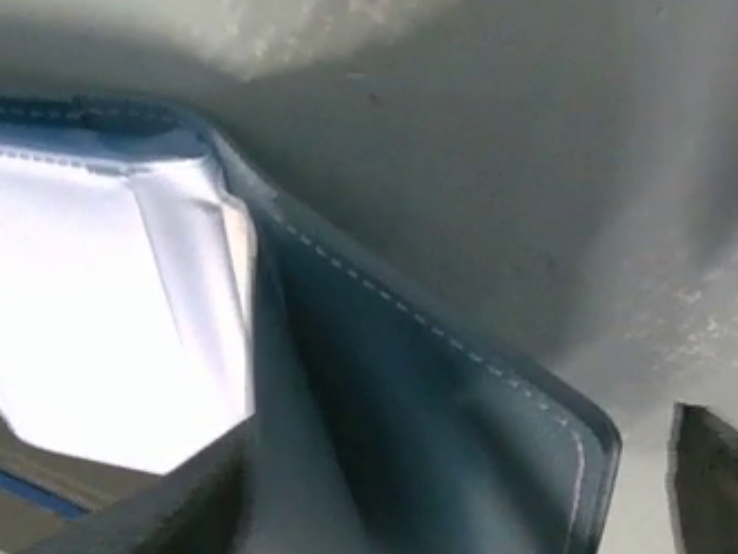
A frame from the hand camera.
In terms of distance to the camera, between the spot at pixel column 187, row 214 and the spot at pixel column 123, row 488 the larger belongs to the spot at pixel column 123, row 488.
From the viewpoint of this photo, the spot at pixel column 70, row 325 is 18.7 cm away.
Checking the spot at pixel column 639, row 314 against the spot at pixel column 527, row 25, the farther from the camera turns out to be the spot at pixel column 639, row 314.
From the viewpoint of this photo, the spot at pixel column 685, row 432 is 13.6 cm away.
